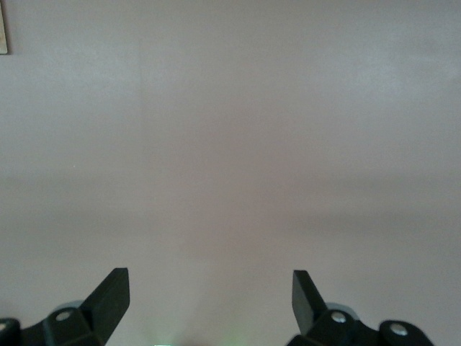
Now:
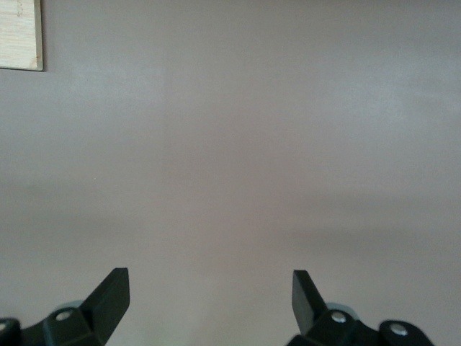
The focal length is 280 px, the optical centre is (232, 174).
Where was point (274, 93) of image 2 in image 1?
[255, 65]
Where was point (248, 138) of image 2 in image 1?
[231, 116]
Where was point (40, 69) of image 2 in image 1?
[5, 52]
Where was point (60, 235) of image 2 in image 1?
[44, 226]
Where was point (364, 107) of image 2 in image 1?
[354, 75]
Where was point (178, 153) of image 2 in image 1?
[158, 135]
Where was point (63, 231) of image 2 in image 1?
[46, 221]
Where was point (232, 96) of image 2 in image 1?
[210, 70]
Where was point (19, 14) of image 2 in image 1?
out of view
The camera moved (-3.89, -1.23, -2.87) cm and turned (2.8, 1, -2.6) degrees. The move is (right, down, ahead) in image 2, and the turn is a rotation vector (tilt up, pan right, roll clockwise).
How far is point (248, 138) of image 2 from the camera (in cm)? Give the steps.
In image 1: (231, 116)
Lens distortion: small
Without the rotation = (231, 116) rotated by (-2.8, -1, 2.6) degrees = (228, 130)
Shift in x = 228 - 248 = -20 px
Pixels from centre = 228 - 232 = -4 px
Depth = (focal length × move right - pixels from centre × move ahead) / shift = (280 × (-3.89) - (-4) × (-2.87)) / (-20) = (-1089.2 - 11.48) / (-20) = -1100.68 / (-20) = 55.0 cm
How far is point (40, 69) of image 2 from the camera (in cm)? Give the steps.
In image 1: (5, 52)
Lens distortion: small
Without the rotation = (5, 52) rotated by (-2.8, -1, 2.6) degrees = (7, 56)
Shift in x = 7 - 40 = -33 px
Pixels from centre = 7 - 232 = -225 px
Depth = (focal length × move right - pixels from centre × move ahead) / shift = (280 × (-3.89) - (-225) × (-2.87)) / (-33) = (-1089.2 - 645.75) / (-33) = -1734.95 / (-33) = 52.6 cm
